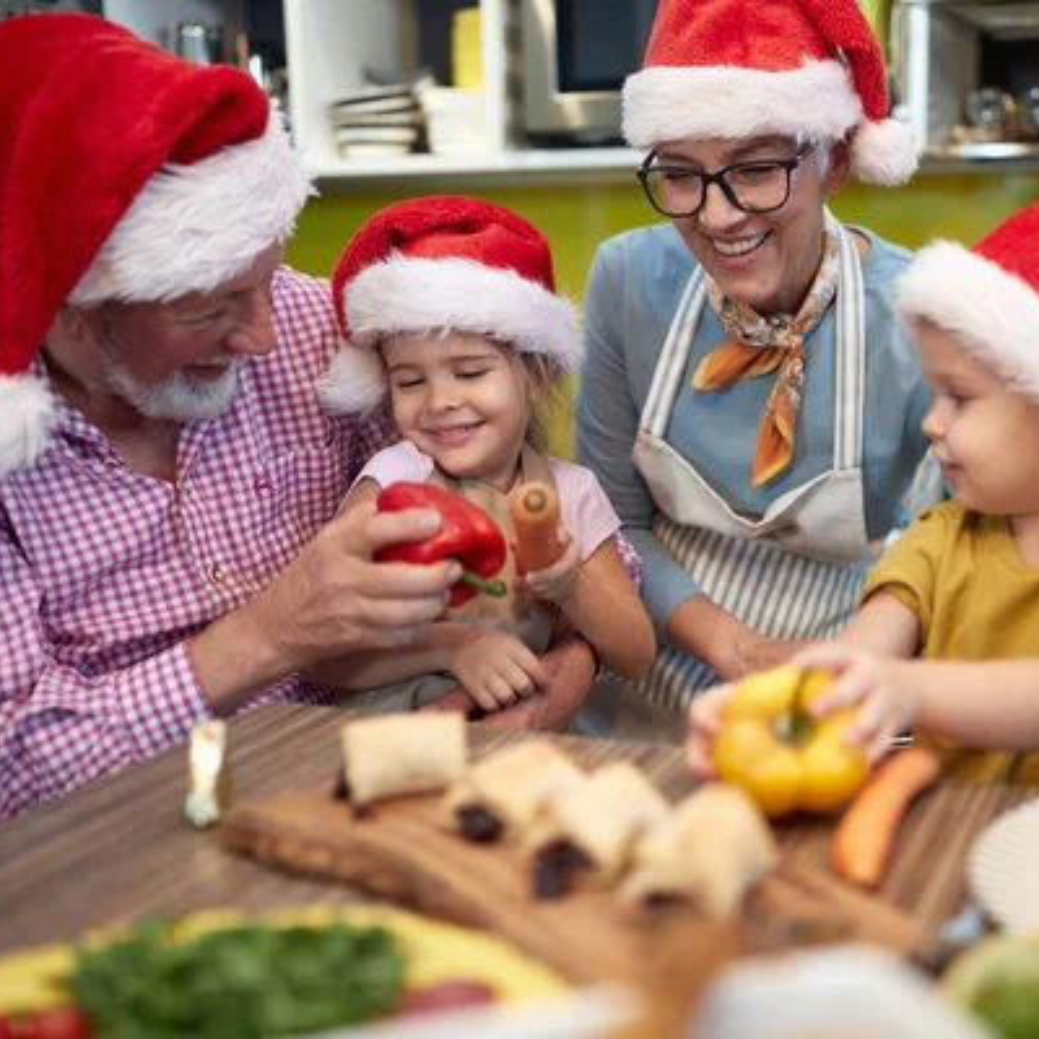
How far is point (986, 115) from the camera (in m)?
2.41
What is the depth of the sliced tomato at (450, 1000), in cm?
72.2
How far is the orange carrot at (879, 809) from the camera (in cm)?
93.4
